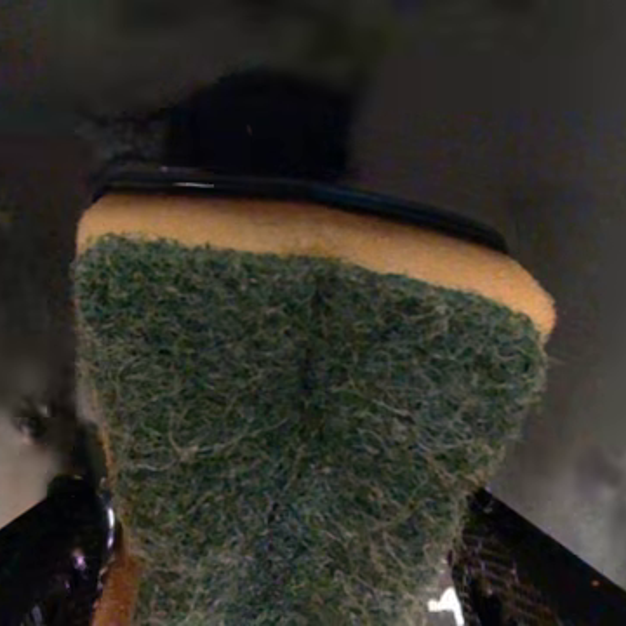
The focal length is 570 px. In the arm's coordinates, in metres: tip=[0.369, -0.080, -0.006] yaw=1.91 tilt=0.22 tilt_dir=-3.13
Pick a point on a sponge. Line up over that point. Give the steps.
Sponge: pixel (305, 454)
Spot straight below the gripper: (268, 513)
Offset right in the image ≈ 0.004 m
Offset up in the image ≈ 0.019 m
Image right, in the arm's axes = (cos(yaw), sin(yaw)) = (cos(1.91), sin(1.91)) = (-0.333, 0.943)
Image up, in the arm's axes = (-sin(yaw), cos(yaw)) = (-0.943, -0.333)
Move = offset right × image right + offset up × image up = 0.004 × (-0.333, 0.943) + 0.019 × (-0.943, -0.333) = (-0.019, -0.003) m
Goal = tip + move = (0.369, -0.080) + (-0.019, -0.003) = (0.350, -0.083) m
Distance to move = √((-0.019)² + (-0.003)²) = 0.019 m
Lined up before the move (within 0.02 m)? 0.019 < 0.02, so yes
